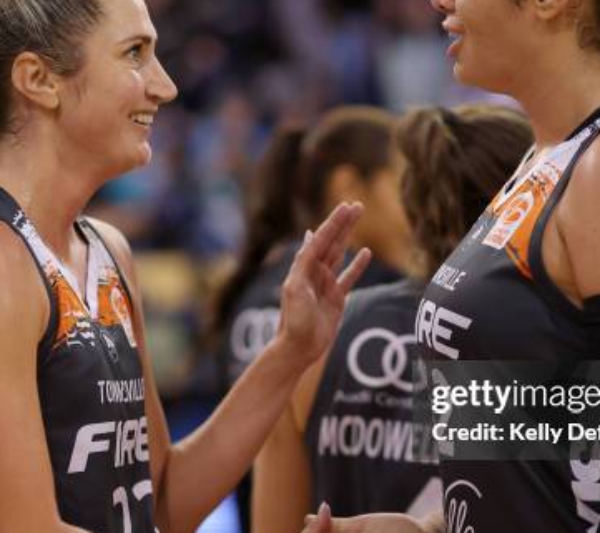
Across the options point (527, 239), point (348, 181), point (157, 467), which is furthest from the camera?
point (348, 181)

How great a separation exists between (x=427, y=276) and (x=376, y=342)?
0.17 m

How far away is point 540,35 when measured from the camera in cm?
227

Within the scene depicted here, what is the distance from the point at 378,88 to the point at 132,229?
235cm

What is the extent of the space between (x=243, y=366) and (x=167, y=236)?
16.9ft

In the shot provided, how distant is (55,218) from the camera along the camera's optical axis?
2.44 meters

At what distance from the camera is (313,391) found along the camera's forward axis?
315 cm

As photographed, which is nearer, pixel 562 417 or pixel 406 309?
pixel 562 417

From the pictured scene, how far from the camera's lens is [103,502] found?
7.70ft

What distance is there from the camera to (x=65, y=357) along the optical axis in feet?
7.54

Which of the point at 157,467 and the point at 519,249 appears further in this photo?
the point at 157,467

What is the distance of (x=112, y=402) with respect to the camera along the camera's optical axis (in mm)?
2363

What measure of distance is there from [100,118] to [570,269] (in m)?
0.81

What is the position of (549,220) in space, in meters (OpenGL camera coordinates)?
(0.35, 0.07, -2.14)

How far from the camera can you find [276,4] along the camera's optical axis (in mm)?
11072

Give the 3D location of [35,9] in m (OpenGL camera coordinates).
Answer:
(-0.42, 0.41, -2.43)

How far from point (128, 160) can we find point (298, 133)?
2051 mm

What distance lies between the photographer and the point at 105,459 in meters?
2.36

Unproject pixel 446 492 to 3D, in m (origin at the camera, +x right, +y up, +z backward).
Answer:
(0.23, -0.36, -2.39)

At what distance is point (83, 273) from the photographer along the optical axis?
8.17 ft

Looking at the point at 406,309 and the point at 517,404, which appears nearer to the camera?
the point at 517,404

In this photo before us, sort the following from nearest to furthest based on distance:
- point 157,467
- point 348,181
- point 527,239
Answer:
point 527,239 < point 157,467 < point 348,181

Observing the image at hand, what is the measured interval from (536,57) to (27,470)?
97 cm
